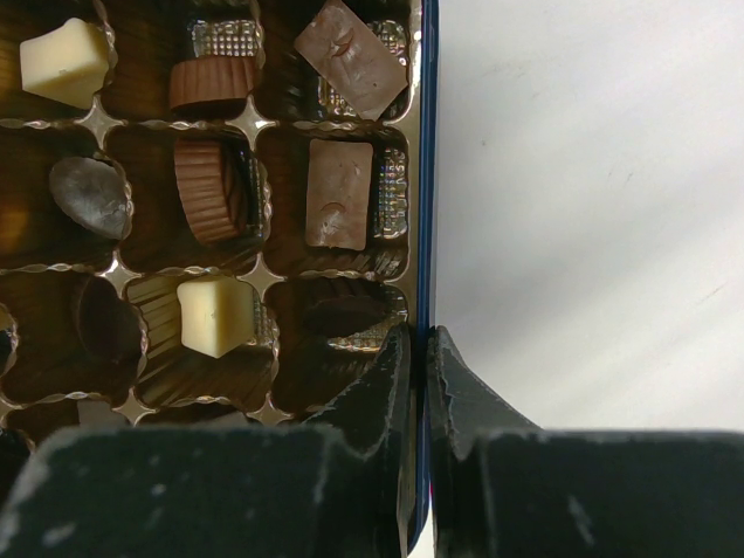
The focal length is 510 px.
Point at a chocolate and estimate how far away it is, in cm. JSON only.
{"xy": [339, 46], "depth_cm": 17.1}
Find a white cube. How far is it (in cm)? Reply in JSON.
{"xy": [64, 57], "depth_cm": 15.1}
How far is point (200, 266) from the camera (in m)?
0.181
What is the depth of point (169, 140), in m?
0.176
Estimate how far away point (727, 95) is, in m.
0.262
